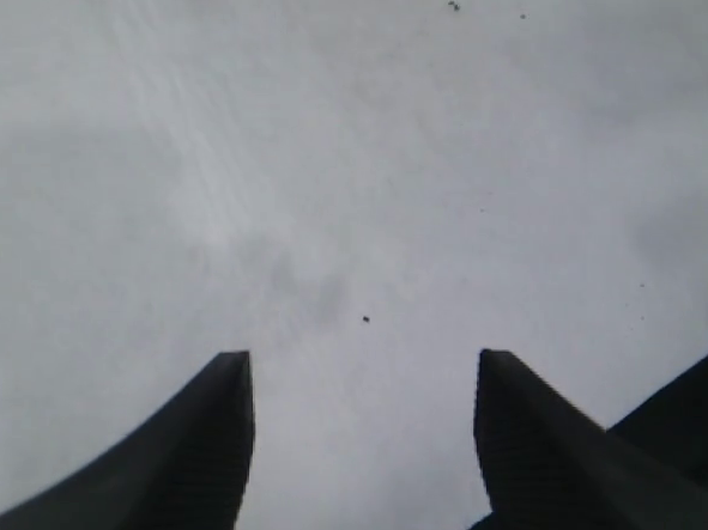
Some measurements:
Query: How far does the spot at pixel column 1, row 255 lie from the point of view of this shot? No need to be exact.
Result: 0.27 meters.
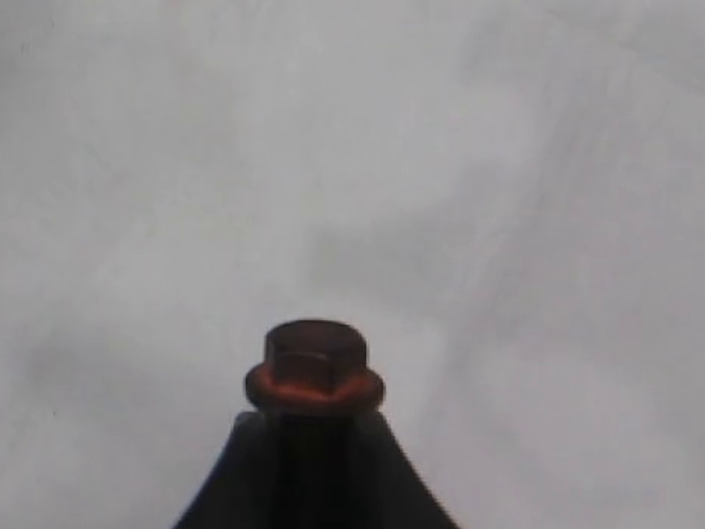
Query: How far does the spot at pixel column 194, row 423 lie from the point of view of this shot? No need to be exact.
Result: 0.29 meters.
